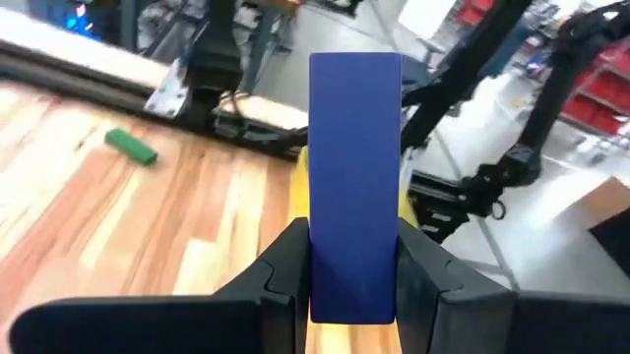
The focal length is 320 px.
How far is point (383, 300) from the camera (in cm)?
9.2
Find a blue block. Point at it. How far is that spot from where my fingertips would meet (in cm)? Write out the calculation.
Where the fingertips would meet: pixel (346, 235), depth ≈ 11.0 cm
Blue block: pixel (355, 78), depth ≈ 8.6 cm
Ahead = object depth − fingertip depth = 8.6 − 11.0 = -2.4 cm
Right of the fingertips ≈ 0.0 cm
Down from the fingertips ≈ -4.6 cm
Total distance = √(ahead² + right² + down²) = √((-2.4)² + 0.0² + (-4.6)²) = 5.2 cm
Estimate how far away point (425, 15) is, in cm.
470.4
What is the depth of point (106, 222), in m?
0.384
